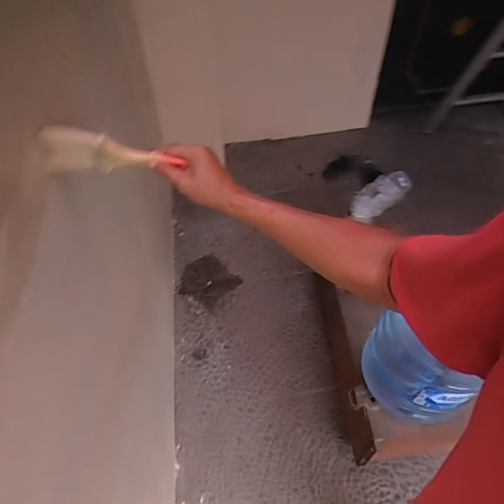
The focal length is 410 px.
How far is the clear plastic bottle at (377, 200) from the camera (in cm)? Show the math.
Opposite edges: (350, 217), (407, 175)
Physical span parallel to the image plane ≈ 21.1 cm
Span in pixels = √((407 - 350)² + (217 - 175)²) = 71 px
Distance from the camera = focal length · physical span / span in pixels = 410 · 21.1 / 71 = 121.8 cm
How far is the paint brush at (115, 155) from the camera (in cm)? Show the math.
Opposite edges: (44, 160), (187, 161)
Physical span parallel to the image plane ≈ 19.9 cm
Span in pixels = √((187 - 44)² + (161 - 160)²) = 143 px
Distance from the camera = focal length · physical span / span in pixels = 410 · 19.9 / 143 = 57.1 cm
